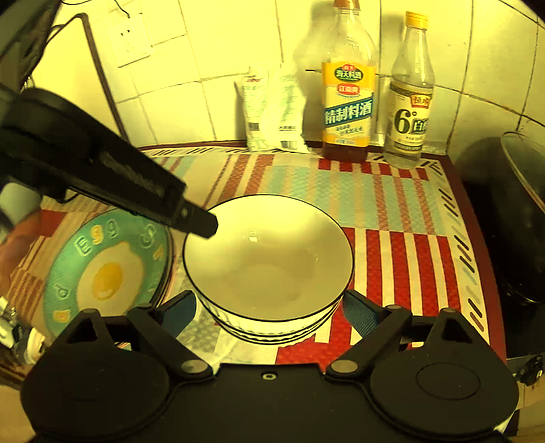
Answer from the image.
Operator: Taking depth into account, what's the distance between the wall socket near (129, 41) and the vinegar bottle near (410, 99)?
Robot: The distance is about 0.472 m.
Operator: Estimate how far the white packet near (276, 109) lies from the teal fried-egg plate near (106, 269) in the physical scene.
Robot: About 0.335 m apart.
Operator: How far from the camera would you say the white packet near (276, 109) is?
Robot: Roughly 0.360 m.
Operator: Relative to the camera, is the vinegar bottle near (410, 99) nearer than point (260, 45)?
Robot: yes
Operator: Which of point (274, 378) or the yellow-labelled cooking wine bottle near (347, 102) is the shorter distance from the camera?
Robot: That would be point (274, 378).
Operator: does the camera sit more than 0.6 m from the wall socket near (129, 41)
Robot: no
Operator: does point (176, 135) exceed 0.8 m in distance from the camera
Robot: no
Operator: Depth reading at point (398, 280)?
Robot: Looks like 0.245 m.
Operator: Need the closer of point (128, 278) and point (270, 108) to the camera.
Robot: It looks like point (128, 278) is nearer.
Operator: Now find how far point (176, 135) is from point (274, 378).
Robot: It comes to 0.526 m.
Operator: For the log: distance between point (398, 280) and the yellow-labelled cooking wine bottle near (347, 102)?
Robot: The distance is about 0.236 m.
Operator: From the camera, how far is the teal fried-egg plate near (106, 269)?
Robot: Roughly 0.266 m from the viewpoint.
